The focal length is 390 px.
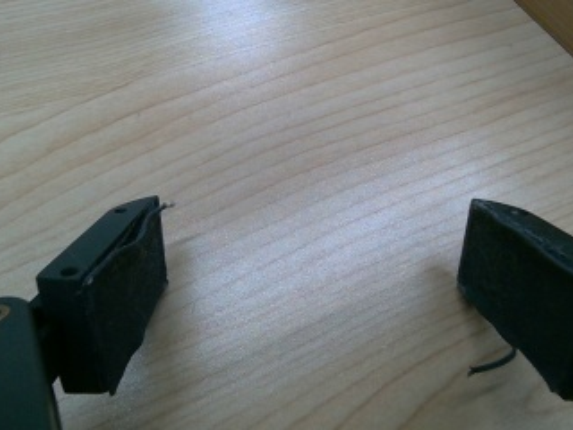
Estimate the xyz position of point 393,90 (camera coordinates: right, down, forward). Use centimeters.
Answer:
(3.7, -4.3, 13.6)

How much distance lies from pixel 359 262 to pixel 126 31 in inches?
4.85

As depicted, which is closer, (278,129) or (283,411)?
(283,411)

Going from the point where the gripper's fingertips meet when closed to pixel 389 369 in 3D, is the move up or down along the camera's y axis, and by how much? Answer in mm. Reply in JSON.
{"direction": "down", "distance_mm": 36}

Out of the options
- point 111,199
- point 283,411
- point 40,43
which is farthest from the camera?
point 40,43

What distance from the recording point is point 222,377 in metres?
0.095

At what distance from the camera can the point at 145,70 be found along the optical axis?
0.454ft

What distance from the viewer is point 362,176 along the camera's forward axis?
12.1 cm

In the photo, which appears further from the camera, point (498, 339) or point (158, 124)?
point (158, 124)

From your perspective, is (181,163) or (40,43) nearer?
(181,163)

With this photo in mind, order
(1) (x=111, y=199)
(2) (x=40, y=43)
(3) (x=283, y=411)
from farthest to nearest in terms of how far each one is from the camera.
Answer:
(2) (x=40, y=43)
(1) (x=111, y=199)
(3) (x=283, y=411)

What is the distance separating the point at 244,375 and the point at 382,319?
1.49 inches

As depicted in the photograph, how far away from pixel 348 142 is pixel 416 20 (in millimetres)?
66

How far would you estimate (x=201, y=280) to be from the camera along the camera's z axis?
106 mm

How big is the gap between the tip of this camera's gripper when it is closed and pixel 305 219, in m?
0.003

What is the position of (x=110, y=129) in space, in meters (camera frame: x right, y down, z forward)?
(-0.058, -0.028, 0.127)

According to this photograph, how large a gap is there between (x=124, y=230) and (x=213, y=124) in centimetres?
6.3

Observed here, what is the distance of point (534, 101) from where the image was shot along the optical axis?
135mm

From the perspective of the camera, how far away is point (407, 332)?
0.101 meters

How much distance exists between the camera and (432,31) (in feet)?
0.491

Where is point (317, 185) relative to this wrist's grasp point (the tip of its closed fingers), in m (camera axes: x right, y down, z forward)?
(0.003, -0.011, 0.007)

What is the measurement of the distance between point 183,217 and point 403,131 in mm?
76

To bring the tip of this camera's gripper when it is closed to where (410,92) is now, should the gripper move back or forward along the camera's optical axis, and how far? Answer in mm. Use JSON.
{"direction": "forward", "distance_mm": 24}

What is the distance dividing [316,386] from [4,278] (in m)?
0.089

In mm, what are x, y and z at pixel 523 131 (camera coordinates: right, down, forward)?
(78, -27, 129)

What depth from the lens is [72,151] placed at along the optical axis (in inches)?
4.83

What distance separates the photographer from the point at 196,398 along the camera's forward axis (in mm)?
93
